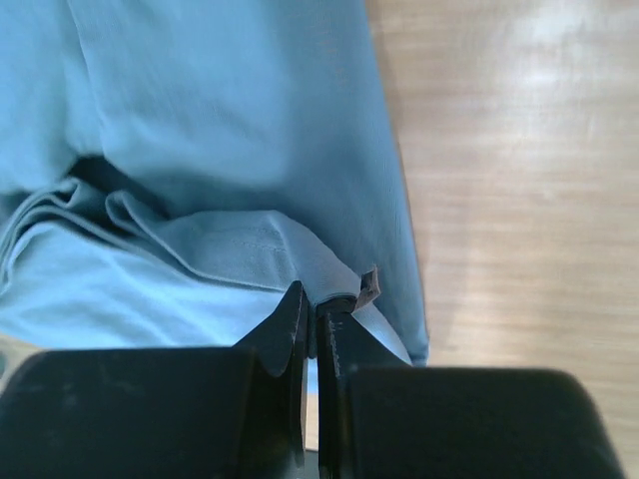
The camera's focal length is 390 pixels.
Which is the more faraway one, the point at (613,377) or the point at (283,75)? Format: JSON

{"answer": "point at (613,377)"}

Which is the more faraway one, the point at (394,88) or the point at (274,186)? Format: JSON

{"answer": "point at (274,186)"}

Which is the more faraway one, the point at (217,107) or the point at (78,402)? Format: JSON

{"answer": "point at (217,107)"}

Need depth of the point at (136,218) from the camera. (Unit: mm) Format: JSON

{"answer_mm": 178}

